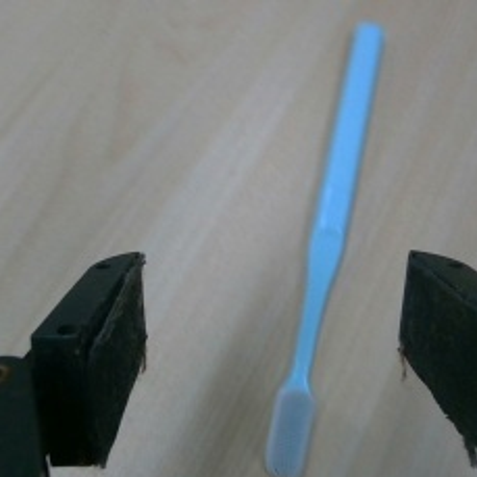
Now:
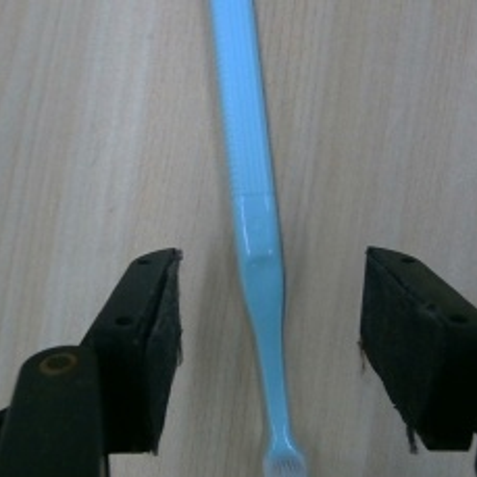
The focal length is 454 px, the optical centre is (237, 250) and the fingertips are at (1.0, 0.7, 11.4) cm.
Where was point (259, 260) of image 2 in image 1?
[329, 232]
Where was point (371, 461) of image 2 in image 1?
[369, 432]
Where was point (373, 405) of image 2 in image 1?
[387, 383]
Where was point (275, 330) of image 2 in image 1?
[323, 287]
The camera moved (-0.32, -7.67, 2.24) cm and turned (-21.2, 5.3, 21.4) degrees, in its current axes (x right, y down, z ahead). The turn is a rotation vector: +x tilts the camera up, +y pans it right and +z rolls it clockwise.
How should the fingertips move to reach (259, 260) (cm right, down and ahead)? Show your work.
In image 1: (329, 232)
Lens distortion: small
Without the rotation = (329, 232) rotated by (21.2, -5.3, -21.4) degrees = (246, 30)
Shift in y = 30 − 260 = -230 px
Pixels from centre = 30 − 250 = -220 px
Depth = (focal length × move down − pixels from centre × move ahead) / shift = (454 × (-7.67) − (-220) × 2.24) / (-230) = (-3482.18 − (-492.8)) / (-230) = -2989.38 / (-230) = 13.0 cm
Right of the camera = (x − centre x) × depth / focal length = (259 − 237) × 13.0 / 454 = 0.6 cm
Down from the camera = (y − centre y) × depth / focal length = (260 − 250) × 13.0 / 454 = 0.3 cm
Offset = (right, down, depth) − fingertips = (0.6, 0.3, 13.0) − (1.0, 0.7, 11.4) = (-0.4, -0.4, 1.6) cm
If I closed now, would that point be between the fingertips? no
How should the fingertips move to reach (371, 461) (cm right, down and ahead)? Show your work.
In image 1: (369, 432)
Lens distortion: small
Without the rotation = (369, 432) rotated by (21.2, -5.3, -21.4) degrees = (342, 209)
Shift in y = 209 − 461 = -252 px
Pixels from centre = 209 − 250 = -41 px
Depth = (focal length × move down − pixels from centre × move ahead) / shift = (454 × (-7.67) − (-41) × 2.24) / (-252) = (-3482.18 − (-91.84)) / (-252) = -3390.34 / (-252) = 13.5 cm
Right of the camera = (x − centre x) × depth / focal length = (371 − 237) × 13.5 / 454 = 4.0 cm
Down from the camera = (y − centre y) × depth / focal length = (461 − 250) × 13.5 / 454 = 6.3 cm
Offset = (right, down, depth) − fingertips = (4.0, 6.3, 13.5) − (1.0, 0.7, 11.4) = (3.0, 5.6, 2.1) cm
If I closed now, would that point be between the fingertips? no
